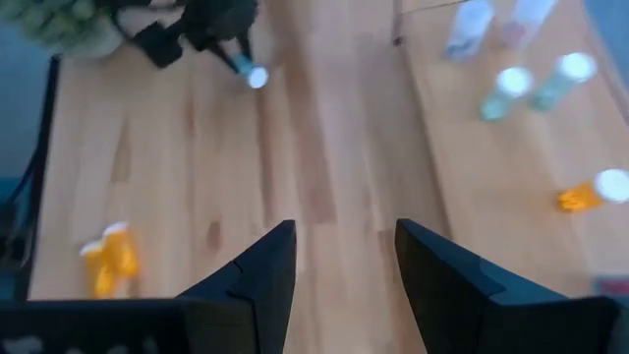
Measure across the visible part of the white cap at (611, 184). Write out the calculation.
Actual span ≈ 2.6 cm
Edges: (611, 169), (611, 202)
Apparent span = 202 − 169 = 33 px
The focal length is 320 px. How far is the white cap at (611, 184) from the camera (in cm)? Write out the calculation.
Distance = focal length × actual span ÷ apparent span = 320 × 2.6 ÷ 33 = 25.2 cm
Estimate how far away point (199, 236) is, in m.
0.395
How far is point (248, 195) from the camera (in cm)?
40.3
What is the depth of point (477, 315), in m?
0.061
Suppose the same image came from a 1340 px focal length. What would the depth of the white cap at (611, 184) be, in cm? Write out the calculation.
Distance = focal length × actual span ÷ apparent span = 1340 × 2.6 ÷ 33 = 105.6 cm
